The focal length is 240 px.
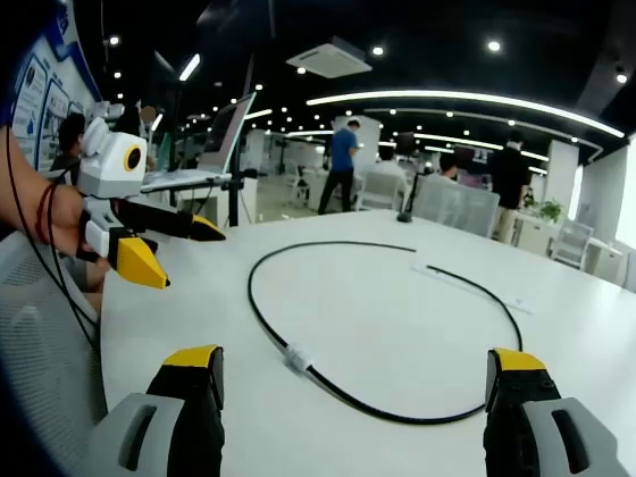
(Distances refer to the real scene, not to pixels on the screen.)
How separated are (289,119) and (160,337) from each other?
632.6 cm

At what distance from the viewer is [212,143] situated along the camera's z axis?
0.73 meters

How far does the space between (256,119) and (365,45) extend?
3842 mm

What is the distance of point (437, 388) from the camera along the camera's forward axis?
0.631 feet

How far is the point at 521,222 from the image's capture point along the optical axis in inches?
91.86

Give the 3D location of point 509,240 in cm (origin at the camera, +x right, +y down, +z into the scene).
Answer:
(232.3, 2.6, 226.9)

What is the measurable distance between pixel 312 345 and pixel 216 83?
496.1 centimetres

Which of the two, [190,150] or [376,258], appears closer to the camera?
[376,258]

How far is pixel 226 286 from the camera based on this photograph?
36.6cm

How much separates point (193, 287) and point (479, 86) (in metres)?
4.45

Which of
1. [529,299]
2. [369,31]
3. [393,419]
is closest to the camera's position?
[393,419]

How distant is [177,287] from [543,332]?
618mm

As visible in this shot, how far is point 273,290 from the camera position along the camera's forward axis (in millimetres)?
376

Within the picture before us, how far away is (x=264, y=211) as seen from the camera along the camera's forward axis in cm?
411.6

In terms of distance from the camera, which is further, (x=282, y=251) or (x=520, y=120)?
(x=520, y=120)

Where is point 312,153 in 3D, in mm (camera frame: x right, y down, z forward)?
(-154, -2040, 5584)

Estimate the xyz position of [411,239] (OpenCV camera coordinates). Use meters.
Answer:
(0.298, 0.002, 0.728)

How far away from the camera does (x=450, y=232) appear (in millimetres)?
887

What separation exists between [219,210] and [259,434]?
6.732 feet

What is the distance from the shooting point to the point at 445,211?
1136 mm

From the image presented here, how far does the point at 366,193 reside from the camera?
2.84 metres

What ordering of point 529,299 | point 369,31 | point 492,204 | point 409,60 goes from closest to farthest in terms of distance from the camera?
1. point 529,299
2. point 492,204
3. point 369,31
4. point 409,60
